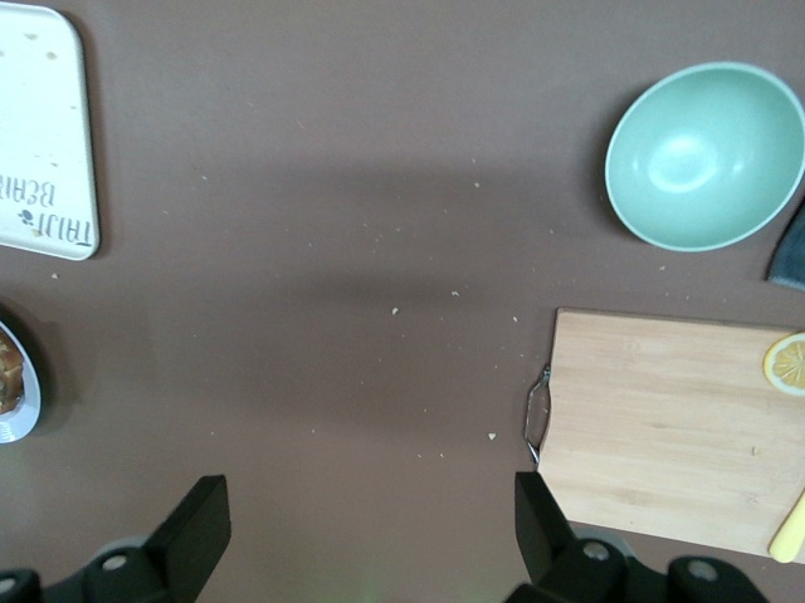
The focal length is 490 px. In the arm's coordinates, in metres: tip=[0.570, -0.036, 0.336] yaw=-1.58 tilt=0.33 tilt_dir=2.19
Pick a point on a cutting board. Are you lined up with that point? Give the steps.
Cutting board: pixel (672, 442)
Spot straight below the gripper: (481, 263)
Error right in the image: about 0.191 m
Error up in the image: about -0.168 m
Image right, in the arm's axes = (cos(yaw), sin(yaw)) = (cos(-1.58), sin(-1.58)) = (-0.009, -1.000)
Image up, in the arm's axes = (-sin(yaw), cos(yaw)) = (1.000, -0.009)
Move = error right * image right + error up * image up = 0.191 * (-0.009, -1.000) + (-0.168) * (1.000, -0.009) = (-0.170, -0.189) m
Goal = tip + move = (0.570, -0.036) + (-0.170, -0.189) = (0.400, -0.225) m
Distance to move = sqrt((-0.170)^2 + (-0.189)^2) = 0.254 m
Lined up (within 0.02 m)? 0.254 >= 0.02, so no
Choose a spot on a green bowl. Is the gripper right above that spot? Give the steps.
Green bowl: pixel (706, 156)
Spot straight below the gripper: (481, 263)
Error right in the image: about 0.179 m
Error up in the image: about 0.099 m
Image right, in the arm's axes = (cos(yaw), sin(yaw)) = (cos(-1.58), sin(-1.58)) = (-0.009, -1.000)
Image up, in the arm's axes = (-sin(yaw), cos(yaw)) = (1.000, -0.009)
Move = error right * image right + error up * image up = 0.179 * (-0.009, -1.000) + 0.099 * (1.000, -0.009) = (0.097, -0.180) m
Goal = tip + move = (0.570, -0.036) + (0.097, -0.180) = (0.667, -0.216) m
Distance to move = sqrt(0.097^2 + (-0.180)^2) = 0.204 m
Lined up (within 0.02 m)? 0.204 >= 0.02, so no
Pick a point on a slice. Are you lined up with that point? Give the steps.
Slice: pixel (784, 363)
Spot straight below the gripper: (481, 263)
Error right in the image: about 0.267 m
Error up in the image: about -0.076 m
Image right, in the arm's axes = (cos(yaw), sin(yaw)) = (cos(-1.58), sin(-1.58)) = (-0.009, -1.000)
Image up, in the arm's axes = (-sin(yaw), cos(yaw)) = (1.000, -0.009)
Move = error right * image right + error up * image up = 0.267 * (-0.009, -1.000) + (-0.076) * (1.000, -0.009) = (-0.078, -0.266) m
Goal = tip + move = (0.570, -0.036) + (-0.078, -0.266) = (0.492, -0.302) m
Distance to move = sqrt((-0.078)^2 + (-0.266)^2) = 0.277 m
Lined up (within 0.02 m)? 0.277 >= 0.02, so no
